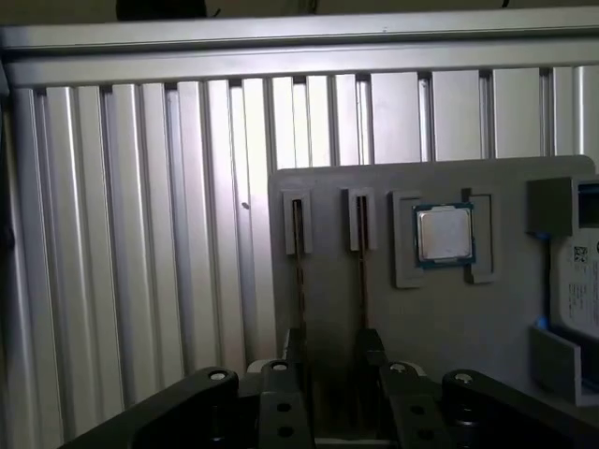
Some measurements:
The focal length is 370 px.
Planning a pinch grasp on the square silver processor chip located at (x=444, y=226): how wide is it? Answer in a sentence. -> I'd estimate 0.033 m.
